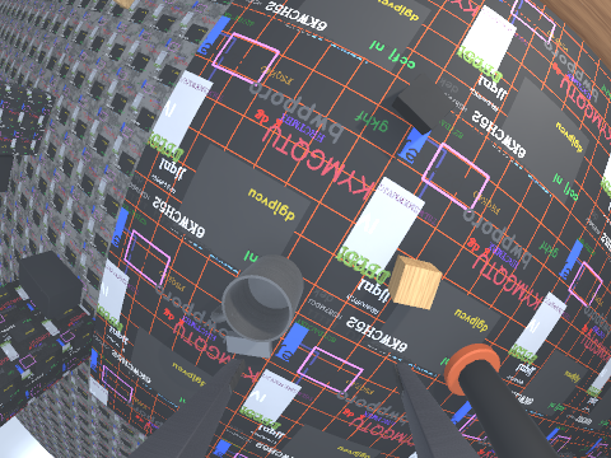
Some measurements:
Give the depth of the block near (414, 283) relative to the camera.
Approx. 306mm
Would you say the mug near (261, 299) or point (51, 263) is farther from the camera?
Point (51, 263)
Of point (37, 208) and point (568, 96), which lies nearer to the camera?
Point (568, 96)
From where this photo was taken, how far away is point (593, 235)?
Approx. 302mm
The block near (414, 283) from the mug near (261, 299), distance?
Approx. 197mm
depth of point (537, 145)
Approx. 301mm
